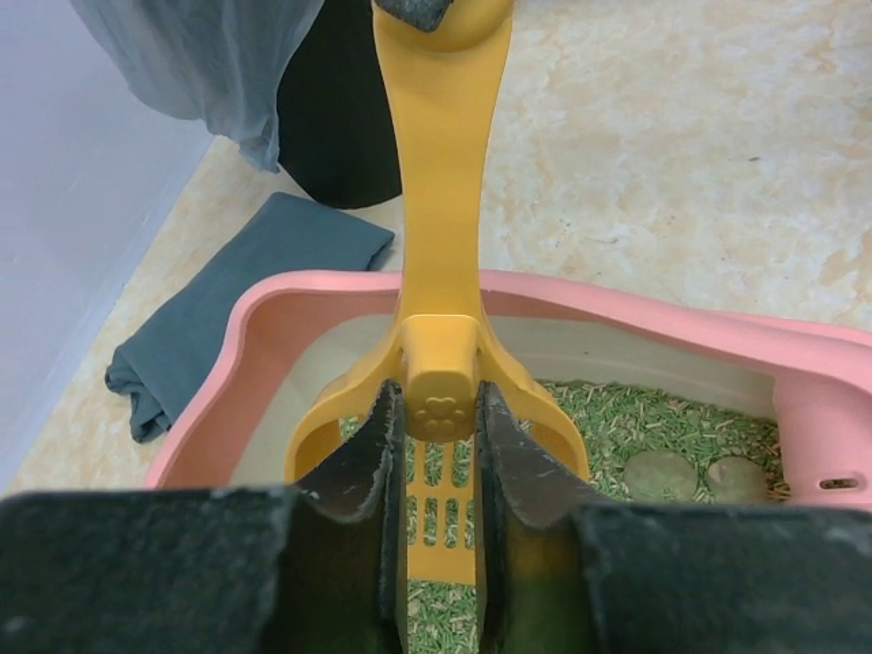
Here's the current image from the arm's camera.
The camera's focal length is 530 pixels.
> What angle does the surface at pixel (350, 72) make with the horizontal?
approximately 85 deg
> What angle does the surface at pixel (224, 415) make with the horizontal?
approximately 71 deg
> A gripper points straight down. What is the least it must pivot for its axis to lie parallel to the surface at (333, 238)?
approximately 85 deg
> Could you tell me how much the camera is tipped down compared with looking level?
approximately 52 deg
